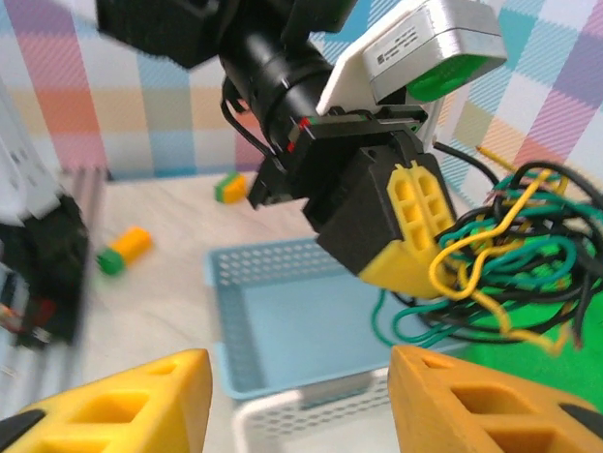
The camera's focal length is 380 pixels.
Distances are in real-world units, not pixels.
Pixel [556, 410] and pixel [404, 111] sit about 18.0 cm from each other.
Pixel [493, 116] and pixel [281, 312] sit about 57.6 cm from each other.
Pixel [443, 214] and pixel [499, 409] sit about 13.3 cm from each other.
